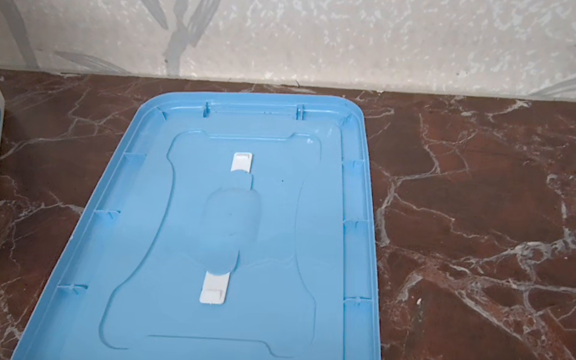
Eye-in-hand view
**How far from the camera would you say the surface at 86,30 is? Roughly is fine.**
57cm

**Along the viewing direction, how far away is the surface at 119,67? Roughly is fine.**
59cm

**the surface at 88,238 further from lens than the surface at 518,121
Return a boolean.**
false

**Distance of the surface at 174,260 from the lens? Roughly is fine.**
33cm

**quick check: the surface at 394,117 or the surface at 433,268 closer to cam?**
the surface at 433,268

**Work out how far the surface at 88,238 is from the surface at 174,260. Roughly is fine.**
8cm

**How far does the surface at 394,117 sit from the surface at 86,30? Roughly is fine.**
41cm

